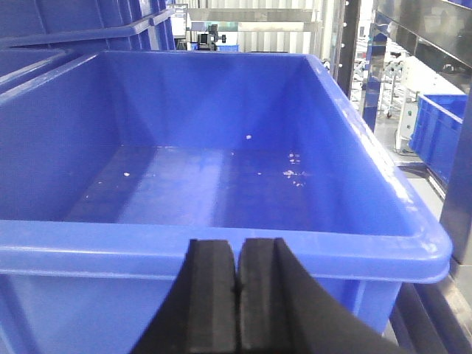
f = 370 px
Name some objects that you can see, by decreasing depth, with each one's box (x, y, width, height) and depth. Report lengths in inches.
- blue plastic bin: [409, 95, 59, 89], 36.4 in
- blue plastic bin: [0, 49, 77, 44], 23.9 in
- blue plastic bin: [0, 0, 173, 54], 23.5 in
- blue plastic bin: [0, 52, 451, 302], 23.3 in

